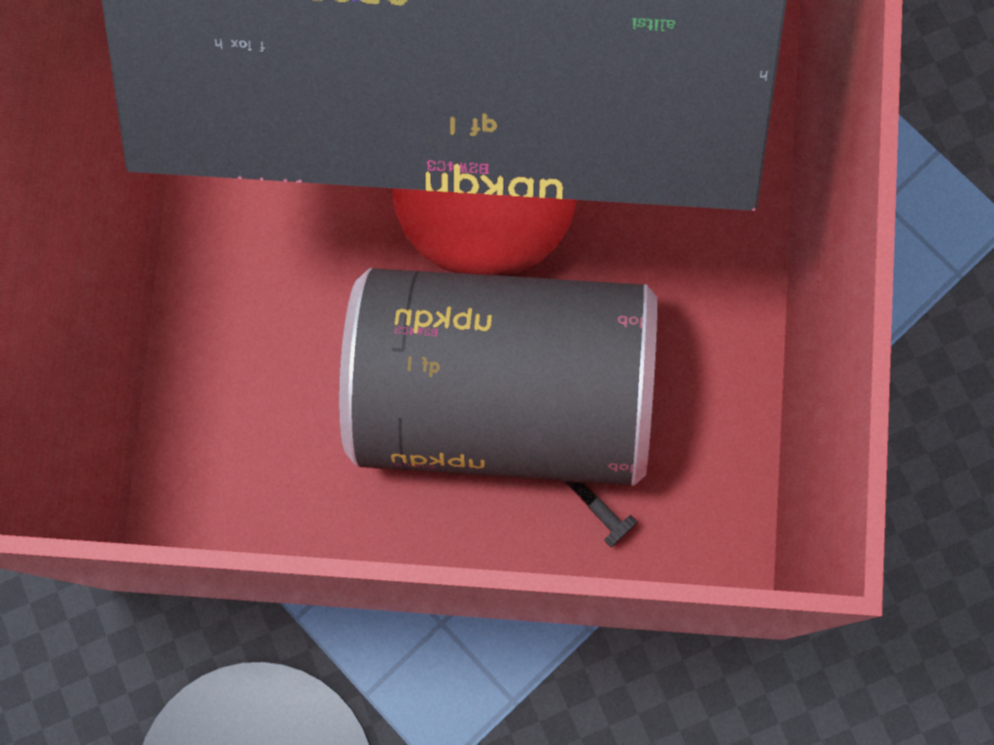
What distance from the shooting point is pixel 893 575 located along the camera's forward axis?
0.640 m

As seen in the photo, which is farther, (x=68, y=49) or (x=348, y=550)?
(x=348, y=550)

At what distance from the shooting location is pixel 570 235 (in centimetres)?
66.8

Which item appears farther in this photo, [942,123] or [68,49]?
[942,123]

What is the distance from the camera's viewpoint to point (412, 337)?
58.8 centimetres

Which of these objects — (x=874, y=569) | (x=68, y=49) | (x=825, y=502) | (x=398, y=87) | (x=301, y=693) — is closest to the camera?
(x=874, y=569)

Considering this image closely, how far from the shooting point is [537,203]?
1.983 ft

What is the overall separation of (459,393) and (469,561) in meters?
0.089

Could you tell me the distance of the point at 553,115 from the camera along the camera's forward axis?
47.4 cm

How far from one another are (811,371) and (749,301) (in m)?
0.099

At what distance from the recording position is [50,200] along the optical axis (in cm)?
54.5

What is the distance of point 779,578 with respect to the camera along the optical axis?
2.030 feet

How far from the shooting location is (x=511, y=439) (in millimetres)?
591

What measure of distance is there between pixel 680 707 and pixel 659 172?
24.0 cm

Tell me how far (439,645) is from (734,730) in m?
0.116

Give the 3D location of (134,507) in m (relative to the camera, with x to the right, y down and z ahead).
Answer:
(-0.142, 0.053, 0.657)

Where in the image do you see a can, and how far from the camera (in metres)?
(498, 375), 0.584 metres

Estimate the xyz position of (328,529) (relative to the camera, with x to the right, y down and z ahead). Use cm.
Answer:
(-6.5, 6.1, 65.2)
